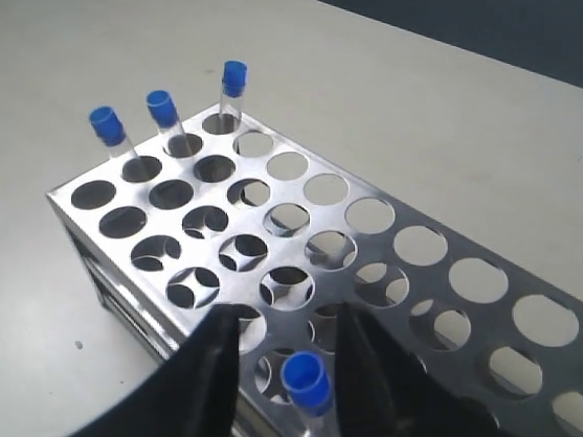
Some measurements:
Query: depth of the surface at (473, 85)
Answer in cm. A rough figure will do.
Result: 46
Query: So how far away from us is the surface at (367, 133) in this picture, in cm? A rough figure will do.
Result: 42
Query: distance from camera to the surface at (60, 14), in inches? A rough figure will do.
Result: 24
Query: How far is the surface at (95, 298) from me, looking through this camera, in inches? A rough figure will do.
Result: 12
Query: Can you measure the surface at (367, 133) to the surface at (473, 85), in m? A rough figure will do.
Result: 0.12
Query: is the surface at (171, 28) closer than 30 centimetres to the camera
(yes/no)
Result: No
